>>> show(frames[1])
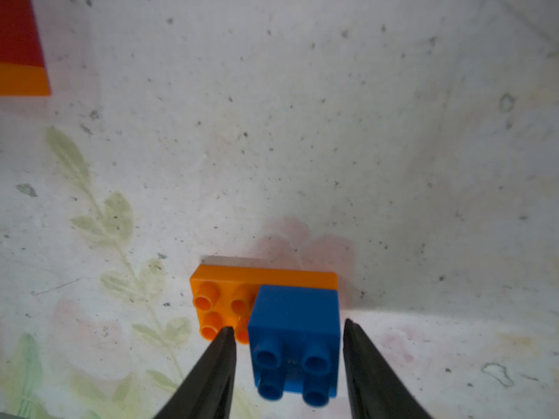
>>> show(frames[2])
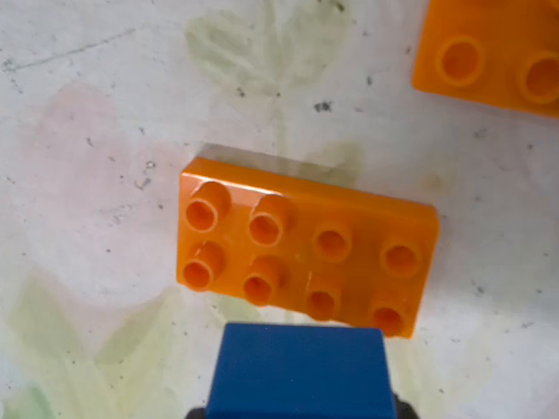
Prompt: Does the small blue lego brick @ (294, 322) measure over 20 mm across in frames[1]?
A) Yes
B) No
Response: A)

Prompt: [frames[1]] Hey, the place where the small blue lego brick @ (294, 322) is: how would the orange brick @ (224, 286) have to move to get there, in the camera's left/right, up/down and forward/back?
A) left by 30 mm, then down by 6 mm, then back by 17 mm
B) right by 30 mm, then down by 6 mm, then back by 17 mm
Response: B)

